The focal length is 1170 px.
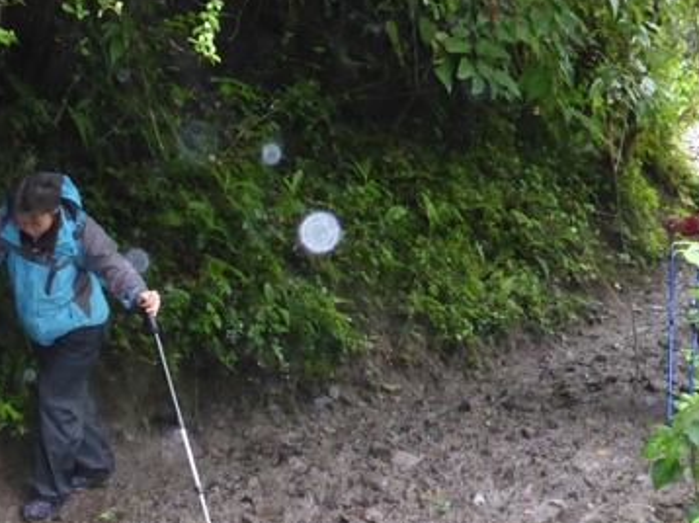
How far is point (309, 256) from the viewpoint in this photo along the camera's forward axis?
362 inches

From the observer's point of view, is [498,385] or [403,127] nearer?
[498,385]

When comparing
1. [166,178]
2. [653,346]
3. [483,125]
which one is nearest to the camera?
[166,178]

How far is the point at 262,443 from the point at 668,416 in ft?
8.80

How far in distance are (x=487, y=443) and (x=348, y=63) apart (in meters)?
4.19

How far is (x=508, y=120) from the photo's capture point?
12.2m

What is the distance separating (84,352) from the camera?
660cm

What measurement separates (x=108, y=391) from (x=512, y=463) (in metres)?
2.63

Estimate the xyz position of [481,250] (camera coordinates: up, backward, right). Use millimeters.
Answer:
(92, -10657, 1182)

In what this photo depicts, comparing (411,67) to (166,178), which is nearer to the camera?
(166,178)

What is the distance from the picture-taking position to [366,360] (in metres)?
8.83

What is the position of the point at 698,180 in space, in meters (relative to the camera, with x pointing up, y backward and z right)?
(0.97, -14.52, 4.20)

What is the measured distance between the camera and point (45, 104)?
8.10m

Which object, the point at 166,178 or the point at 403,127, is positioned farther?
the point at 403,127

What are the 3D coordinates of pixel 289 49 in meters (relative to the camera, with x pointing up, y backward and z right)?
(1.92, -10.77, -0.55)

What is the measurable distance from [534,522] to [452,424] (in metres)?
1.76

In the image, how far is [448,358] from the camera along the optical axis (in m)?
9.40

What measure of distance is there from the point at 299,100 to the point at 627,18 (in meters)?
2.83

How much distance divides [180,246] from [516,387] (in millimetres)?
2799

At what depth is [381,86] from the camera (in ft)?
36.0

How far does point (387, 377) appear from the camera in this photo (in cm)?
890

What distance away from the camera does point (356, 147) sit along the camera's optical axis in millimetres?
10688

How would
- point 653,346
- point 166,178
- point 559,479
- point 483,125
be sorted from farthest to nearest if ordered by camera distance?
point 483,125
point 653,346
point 166,178
point 559,479
